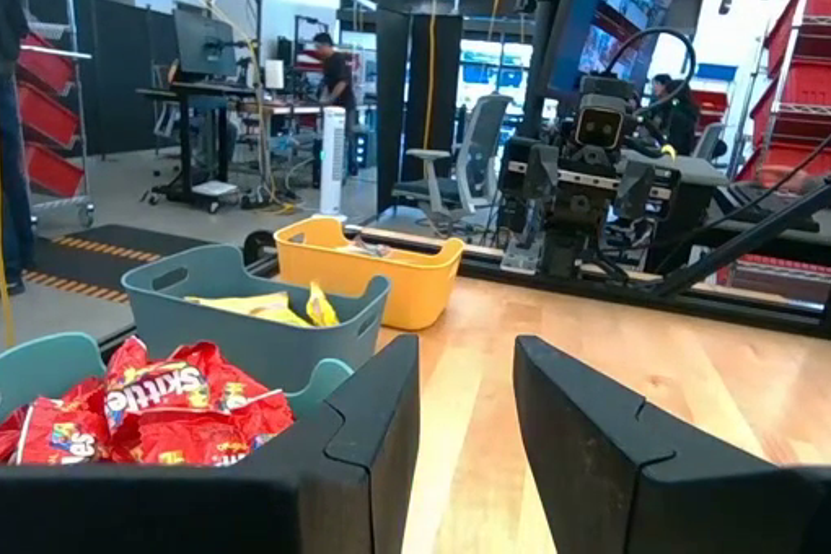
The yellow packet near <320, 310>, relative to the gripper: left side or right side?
Left!

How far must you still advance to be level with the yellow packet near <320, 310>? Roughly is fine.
Still 33 cm.

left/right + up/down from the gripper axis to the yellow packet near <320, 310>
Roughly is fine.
It's 11 cm to the left and 14 cm down in the gripper's frame.

